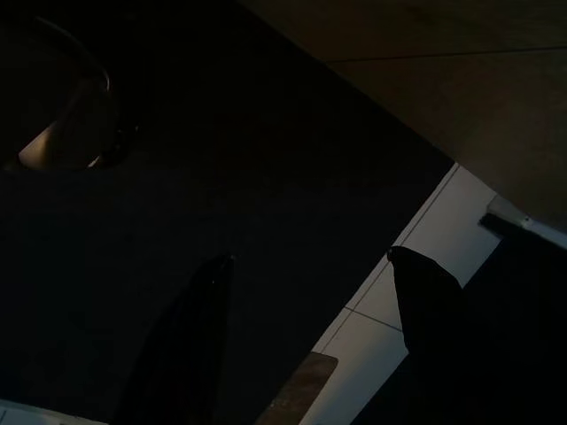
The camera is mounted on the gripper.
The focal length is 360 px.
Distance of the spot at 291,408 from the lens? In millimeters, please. Approximately 977 millimeters
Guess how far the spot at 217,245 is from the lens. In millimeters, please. Approximately 630 millimeters
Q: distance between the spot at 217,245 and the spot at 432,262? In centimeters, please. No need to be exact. Approximately 56 centimeters
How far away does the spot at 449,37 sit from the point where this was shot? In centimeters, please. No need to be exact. Approximately 25 centimeters
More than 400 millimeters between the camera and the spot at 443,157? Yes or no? Yes
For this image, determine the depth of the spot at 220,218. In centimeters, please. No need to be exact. Approximately 62 centimeters
